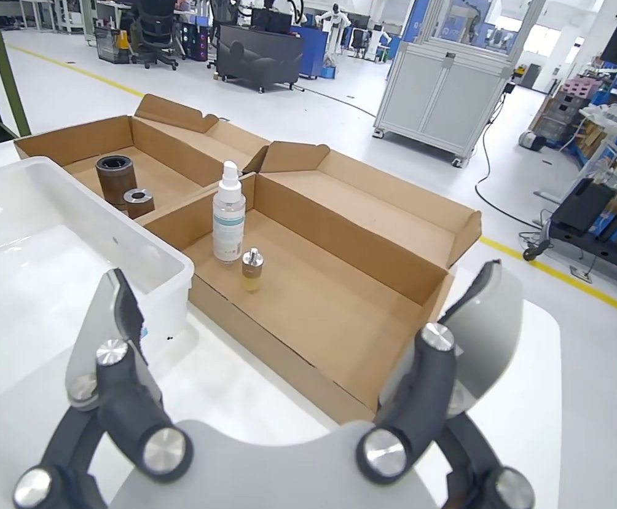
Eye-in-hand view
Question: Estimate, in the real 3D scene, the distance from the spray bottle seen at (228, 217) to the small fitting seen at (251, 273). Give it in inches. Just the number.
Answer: 2.9

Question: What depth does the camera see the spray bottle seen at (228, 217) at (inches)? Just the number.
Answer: 13.8

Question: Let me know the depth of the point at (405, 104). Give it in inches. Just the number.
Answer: 105.6

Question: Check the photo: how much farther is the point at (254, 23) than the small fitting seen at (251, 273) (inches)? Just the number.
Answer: 115.8

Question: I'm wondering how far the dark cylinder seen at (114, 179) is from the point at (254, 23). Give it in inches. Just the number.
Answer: 154.0

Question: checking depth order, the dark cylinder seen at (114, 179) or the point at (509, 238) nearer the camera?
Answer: dark cylinder seen at (114, 179)

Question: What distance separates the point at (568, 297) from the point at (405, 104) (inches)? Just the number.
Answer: 78.9

